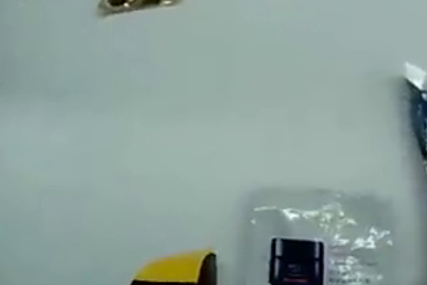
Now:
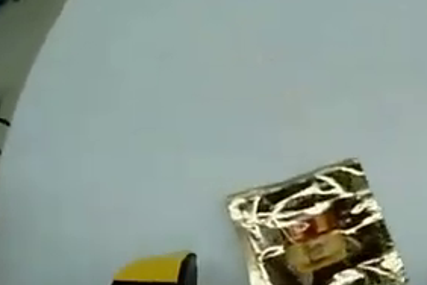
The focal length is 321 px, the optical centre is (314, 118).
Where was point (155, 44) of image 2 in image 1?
out of view
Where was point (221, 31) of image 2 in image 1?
out of view
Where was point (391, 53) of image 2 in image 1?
out of view
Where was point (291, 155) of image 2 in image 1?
out of view
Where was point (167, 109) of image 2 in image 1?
out of view
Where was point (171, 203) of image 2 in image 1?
out of view
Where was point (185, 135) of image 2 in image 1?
out of view
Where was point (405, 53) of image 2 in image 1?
out of view
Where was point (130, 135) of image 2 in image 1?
out of view
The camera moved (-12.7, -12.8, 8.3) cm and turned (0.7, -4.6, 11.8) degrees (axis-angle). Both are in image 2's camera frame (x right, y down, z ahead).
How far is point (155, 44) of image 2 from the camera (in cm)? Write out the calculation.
In image 1: out of view, so can't triangulate
Depth by eye ≈ 19.6 cm
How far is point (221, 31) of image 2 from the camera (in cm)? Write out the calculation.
In image 1: out of view, so can't triangulate
Depth by eye ≈ 20.0 cm
